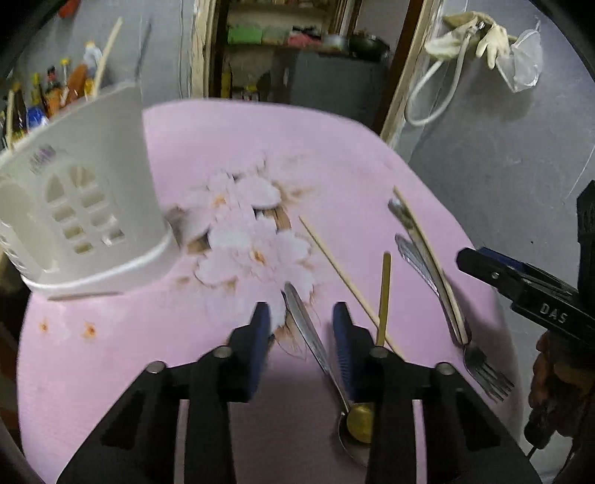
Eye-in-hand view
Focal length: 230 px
> Pixel column 445, row 113 and pixel column 314, row 322: distance (mm)? Roughly is fine.
886 millimeters
> What distance is pixel column 314, row 322 from the camera at (mm)? Roughly is fine.
146 millimeters
> How far off is pixel column 322, row 163 from pixel column 334, row 347 (mm)? Roughly is fine.
214 millimeters
> From this vantage point, how far off is pixel column 267, row 164 (mm)? Roughly is fine.
247 millimeters
> How far does pixel column 411, row 295 lie from the point of view of this shot (mm)? Roughly is fine.
167 millimeters
> how much farther is pixel column 322, row 163 compared to pixel column 334, row 347
Give it in mm. Roughly is fine.
130 millimeters
> Which is nearer in depth, pixel column 364, row 243 or pixel column 445, row 113?
Pixel column 364, row 243
